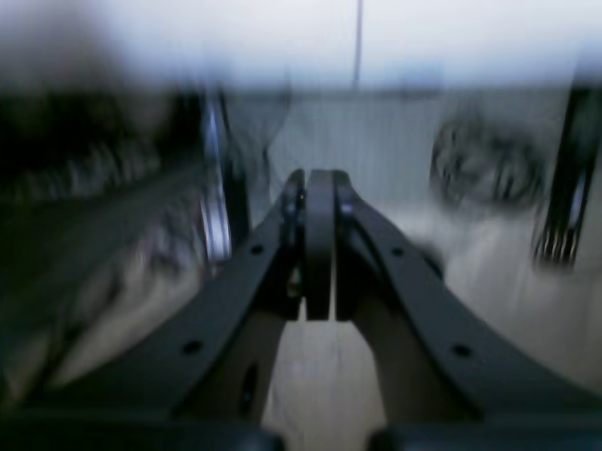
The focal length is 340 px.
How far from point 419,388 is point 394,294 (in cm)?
1.7

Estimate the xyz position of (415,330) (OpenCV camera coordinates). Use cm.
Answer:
(2.0, 1.8, 5.8)

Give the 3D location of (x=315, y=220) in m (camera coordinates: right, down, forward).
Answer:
(0.004, -0.001, 0.091)

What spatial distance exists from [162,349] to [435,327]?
0.045 m

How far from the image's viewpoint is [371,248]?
82mm

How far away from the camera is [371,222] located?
3.52 inches

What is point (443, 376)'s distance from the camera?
0.050 m

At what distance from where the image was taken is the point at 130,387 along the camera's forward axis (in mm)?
49

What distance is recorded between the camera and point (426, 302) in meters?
0.064

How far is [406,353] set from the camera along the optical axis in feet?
0.204

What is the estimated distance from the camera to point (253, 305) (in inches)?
2.70

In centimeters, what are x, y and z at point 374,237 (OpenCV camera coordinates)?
(1.8, 0.3, 8.3)

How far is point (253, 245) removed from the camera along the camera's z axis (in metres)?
0.086

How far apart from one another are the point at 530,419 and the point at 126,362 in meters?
0.057

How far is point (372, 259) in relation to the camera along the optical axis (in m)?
0.080
